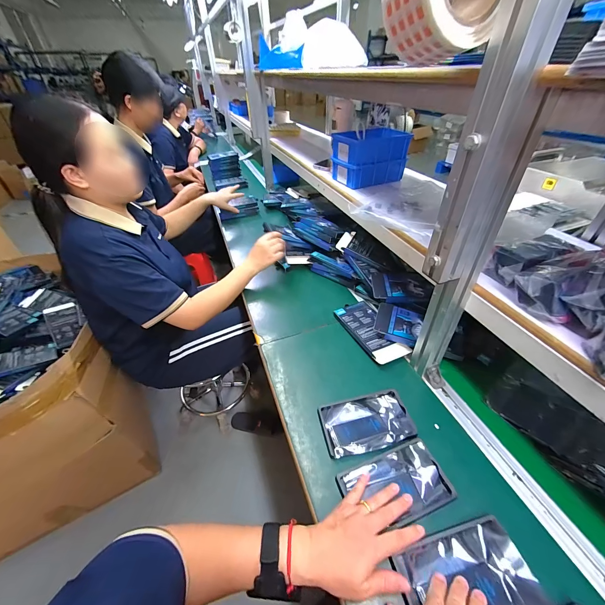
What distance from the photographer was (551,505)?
402mm

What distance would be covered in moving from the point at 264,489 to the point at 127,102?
5.195ft

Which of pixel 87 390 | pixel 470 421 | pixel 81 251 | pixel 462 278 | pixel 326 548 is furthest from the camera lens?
pixel 87 390

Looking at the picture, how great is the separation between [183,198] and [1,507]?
125.0 centimetres

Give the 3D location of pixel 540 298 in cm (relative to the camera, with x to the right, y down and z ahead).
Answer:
(31.4, -0.5, 36.2)

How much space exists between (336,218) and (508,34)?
686 mm

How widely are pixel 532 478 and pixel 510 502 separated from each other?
6.1 centimetres

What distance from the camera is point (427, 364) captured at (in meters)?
0.550

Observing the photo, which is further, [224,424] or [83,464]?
[224,424]

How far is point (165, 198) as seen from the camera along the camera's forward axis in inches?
50.41

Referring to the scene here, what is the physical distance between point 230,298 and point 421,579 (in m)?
0.671

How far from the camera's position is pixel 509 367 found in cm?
56.9

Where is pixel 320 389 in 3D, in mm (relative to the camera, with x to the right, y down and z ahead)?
(37, 175, 552)

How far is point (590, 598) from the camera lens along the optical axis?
1.078ft

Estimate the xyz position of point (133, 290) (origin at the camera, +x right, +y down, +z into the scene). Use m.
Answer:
(-0.418, -0.030, 0.678)

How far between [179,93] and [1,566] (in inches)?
90.37

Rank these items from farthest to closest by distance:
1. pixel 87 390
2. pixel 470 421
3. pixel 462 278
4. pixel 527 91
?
pixel 87 390, pixel 470 421, pixel 462 278, pixel 527 91

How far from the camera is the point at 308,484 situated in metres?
0.435

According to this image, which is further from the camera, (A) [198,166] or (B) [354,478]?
(A) [198,166]

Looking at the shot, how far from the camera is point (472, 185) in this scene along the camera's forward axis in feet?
1.049

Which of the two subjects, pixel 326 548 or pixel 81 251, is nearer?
pixel 326 548

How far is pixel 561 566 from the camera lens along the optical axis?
13.79 inches

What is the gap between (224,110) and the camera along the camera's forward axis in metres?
2.024
